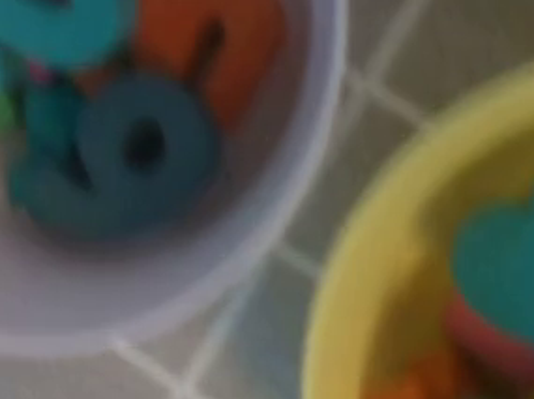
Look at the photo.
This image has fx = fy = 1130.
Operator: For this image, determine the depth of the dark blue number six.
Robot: ~22.7 cm
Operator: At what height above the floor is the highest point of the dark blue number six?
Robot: ~2.5 cm
